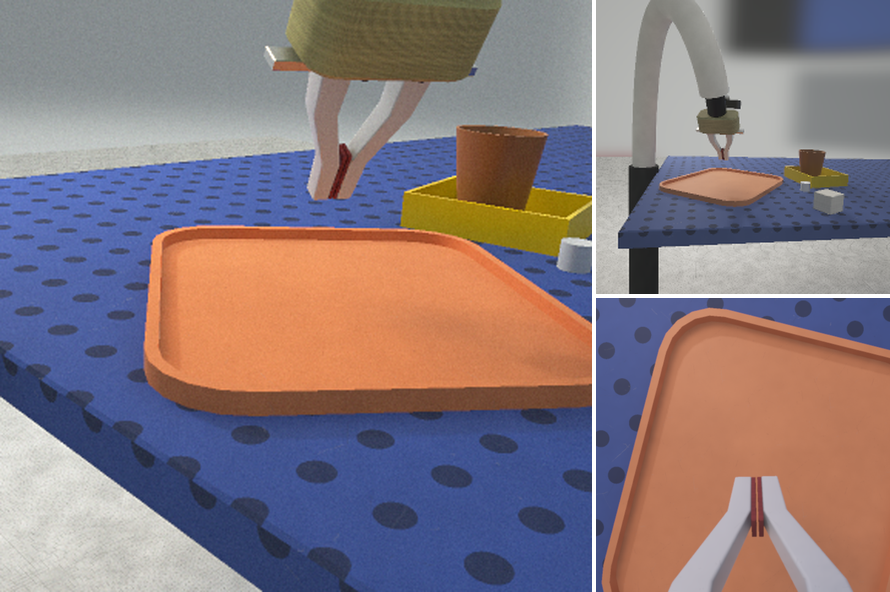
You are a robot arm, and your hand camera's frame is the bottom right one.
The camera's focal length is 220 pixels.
**Question:** Compute the depth of the tray at <785, 426> in camera coordinates. Report lengths in inches.
**Answer:** 7.8 in

**Question:** Tell me the distance from the viewpoint to pixel <624, 404>. Report lengths in inches.
**Answer:** 8.2 in

**Question:** Please tell me the depth of pixel <740, 425> as seen from the camera. Report lengths in inches.
**Answer:** 7.9 in

**Question:** How far does the camera sit from pixel <843, 368>, in inches?
**Answer:** 7.7 in

**Question:** dist pixel <844, 404> to pixel <661, 336>, in inches?
**Answer:** 7.2 in

